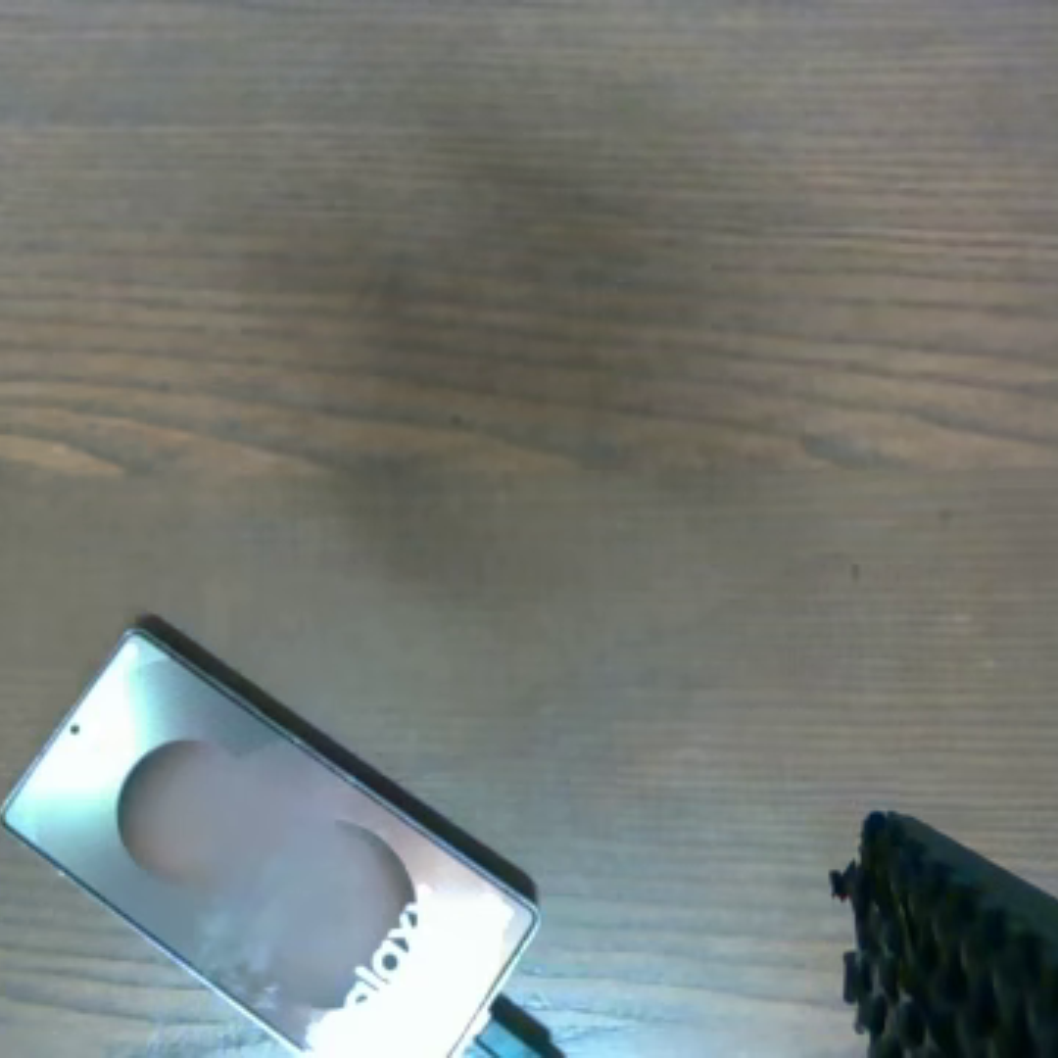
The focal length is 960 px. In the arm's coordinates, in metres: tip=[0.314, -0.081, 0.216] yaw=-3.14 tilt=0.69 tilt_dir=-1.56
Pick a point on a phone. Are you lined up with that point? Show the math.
Phone: pixel (315, 894)
Where the gripper would land if lowered straight down: (435, 793)
Offset right in the image ≈ -0.037 m
Offset up in the image ≈ -0.032 m
Image right, in the arm's axes = (cos(yaw), sin(yaw)) = (cos(-3.14), sin(-3.14)) = (-1.000, -0.002)
Image up, in the arm's axes = (-sin(yaw), cos(yaw)) = (0.002, -1.000)
Move = offset right × image right + offset up × image up = -0.037 × (-1.000, -0.002) + (-0.032) × (0.002, -1.000) = (0.037, 0.032) m
New position = tip + move = (0.314, -0.081) + (0.037, 0.032) = (0.351, -0.049) m
Distance to move = √(0.037² + 0.032²) = 0.049 m
Lined up (within 0.02 m)? 0.049 ≥ 0.02, so no
